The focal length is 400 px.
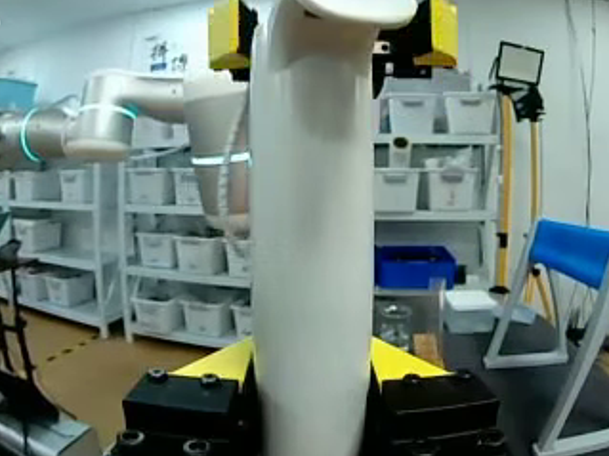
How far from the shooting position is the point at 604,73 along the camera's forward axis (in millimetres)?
2232

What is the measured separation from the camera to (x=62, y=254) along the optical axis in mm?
2861

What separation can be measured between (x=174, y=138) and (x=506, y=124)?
1.957m

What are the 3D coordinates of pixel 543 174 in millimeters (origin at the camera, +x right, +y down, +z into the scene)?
(1640, -339, 2407)

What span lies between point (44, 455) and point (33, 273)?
2.605 m

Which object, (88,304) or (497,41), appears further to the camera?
(88,304)

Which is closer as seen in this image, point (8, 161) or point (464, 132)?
point (8, 161)

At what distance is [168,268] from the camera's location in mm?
2541

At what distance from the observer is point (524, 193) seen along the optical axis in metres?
2.413

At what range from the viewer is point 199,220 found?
2.910m

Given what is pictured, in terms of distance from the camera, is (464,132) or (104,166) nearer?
(464,132)

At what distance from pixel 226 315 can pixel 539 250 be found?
86.21 inches

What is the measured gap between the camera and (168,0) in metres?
2.841

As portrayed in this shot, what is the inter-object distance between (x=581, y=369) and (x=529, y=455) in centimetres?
12.8

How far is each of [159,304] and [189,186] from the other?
0.781 metres

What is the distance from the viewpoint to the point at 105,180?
2.777 meters

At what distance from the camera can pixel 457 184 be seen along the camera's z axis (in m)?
2.045

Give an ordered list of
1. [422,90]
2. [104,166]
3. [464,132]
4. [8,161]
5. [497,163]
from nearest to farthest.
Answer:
[8,161], [464,132], [497,163], [422,90], [104,166]

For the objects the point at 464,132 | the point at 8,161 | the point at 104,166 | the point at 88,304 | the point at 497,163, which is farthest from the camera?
the point at 88,304

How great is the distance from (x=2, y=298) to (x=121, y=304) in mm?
1451

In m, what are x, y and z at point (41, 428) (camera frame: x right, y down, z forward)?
(-0.805, 0.636, 0.931)

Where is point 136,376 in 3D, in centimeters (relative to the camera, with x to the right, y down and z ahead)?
(-97.8, 88.6, 210.5)

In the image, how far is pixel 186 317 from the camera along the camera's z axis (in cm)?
250.8
